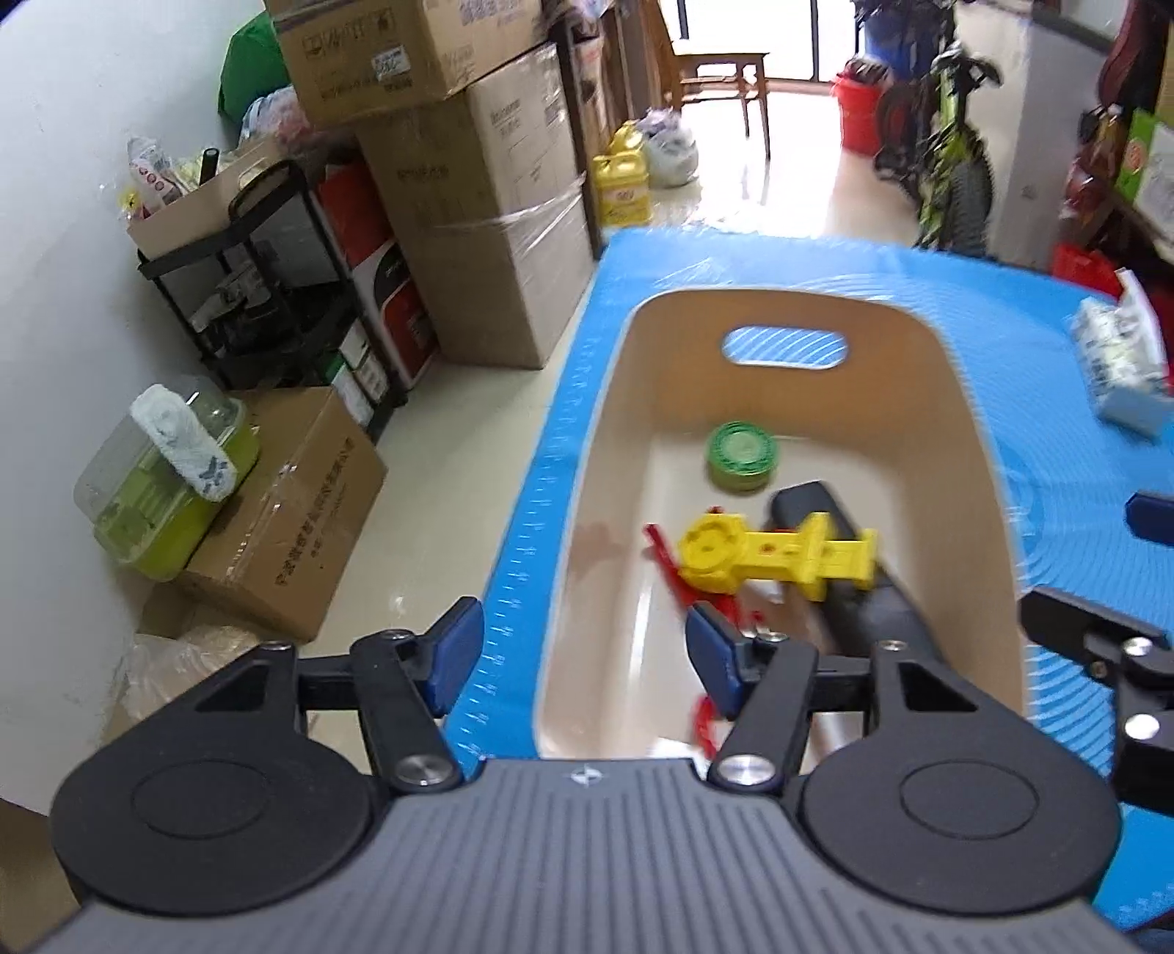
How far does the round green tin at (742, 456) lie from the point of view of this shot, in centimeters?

around 36.1 centimeters

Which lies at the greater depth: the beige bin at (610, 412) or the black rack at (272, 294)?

the black rack

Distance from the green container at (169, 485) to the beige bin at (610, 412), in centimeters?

around 76.4 centimeters

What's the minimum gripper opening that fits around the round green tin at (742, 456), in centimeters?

around 5.0 centimeters

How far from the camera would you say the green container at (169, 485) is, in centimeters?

around 66.9 centimeters

